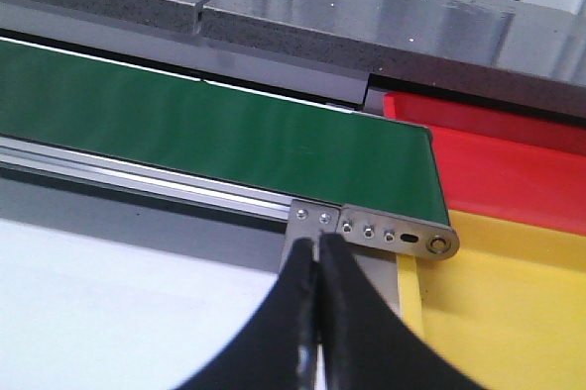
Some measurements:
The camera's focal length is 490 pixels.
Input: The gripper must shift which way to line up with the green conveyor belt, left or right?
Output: Left.
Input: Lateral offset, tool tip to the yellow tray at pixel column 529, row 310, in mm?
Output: Right: 155 mm.
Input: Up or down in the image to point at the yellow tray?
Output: Down.
